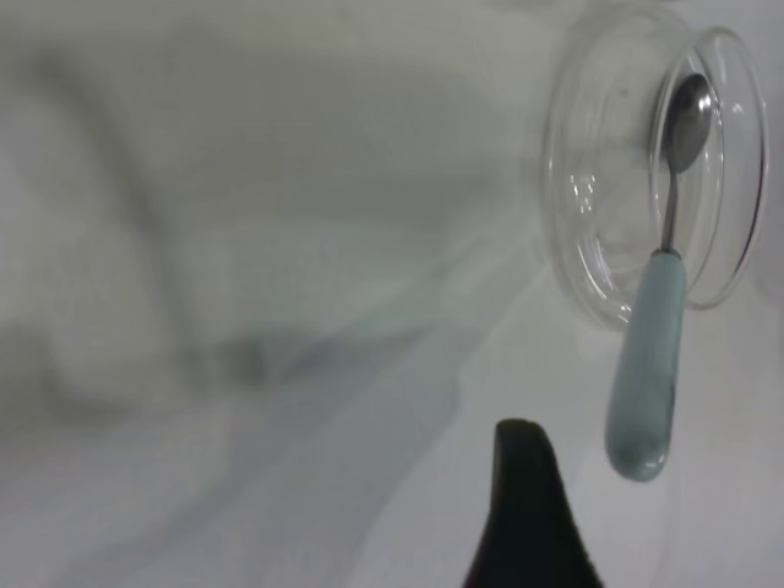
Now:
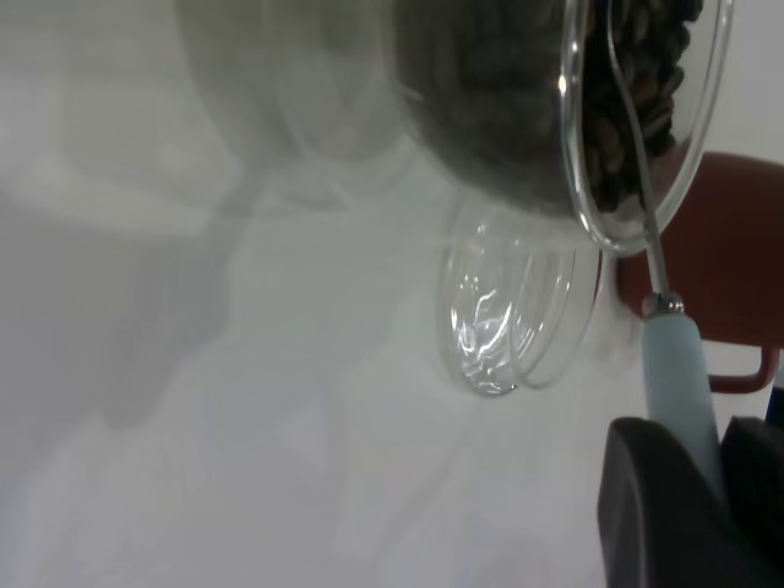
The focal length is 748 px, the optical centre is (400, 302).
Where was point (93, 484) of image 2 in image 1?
[191, 257]
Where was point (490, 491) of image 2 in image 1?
[667, 477]
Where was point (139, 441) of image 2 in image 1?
[249, 221]
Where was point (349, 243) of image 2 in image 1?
[503, 65]
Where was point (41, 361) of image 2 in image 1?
[132, 54]
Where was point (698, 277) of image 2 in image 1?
out of view
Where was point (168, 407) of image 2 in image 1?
[286, 189]
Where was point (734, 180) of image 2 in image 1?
out of view
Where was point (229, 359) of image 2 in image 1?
[361, 157]
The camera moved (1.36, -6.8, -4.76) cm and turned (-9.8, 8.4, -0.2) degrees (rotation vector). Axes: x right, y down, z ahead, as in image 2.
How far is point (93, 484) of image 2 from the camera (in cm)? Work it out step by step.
In image 1: (191, 257)
Lens distortion: small
With the camera's turn undone = (191, 257) rotated by (9.8, -8.4, 0.2) degrees = (60, 119)
Disparity in y = 119 - 484 = -365 px
Pixels from centre = 119 - 302 = -183 px
Depth = (focal length * move down - pixels from centre * move ahead) / disparity = (748 * (-6.8) - (-183) * (-4.76)) / (-365) = (-5086.4 - 871.08) / (-365) = -5957.48 / (-365) = 16.3 cm
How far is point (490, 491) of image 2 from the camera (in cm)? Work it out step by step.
In image 1: (667, 477)
Lens distortion: small
With the camera's turn undone = (667, 477) rotated by (9.8, -8.4, 0.2) degrees = (543, 342)
Disparity in y = 342 - 491 = -149 px
Pixels from centre = 342 - 302 = 40 px
Depth = (focal length * move down - pixels from centre * move ahead) / disparity = (748 * (-6.8) - 40 * (-4.76)) / (-149) = (-5086.4 - (-190.4)) / (-149) = -4896 / (-149) = 32.9 cm
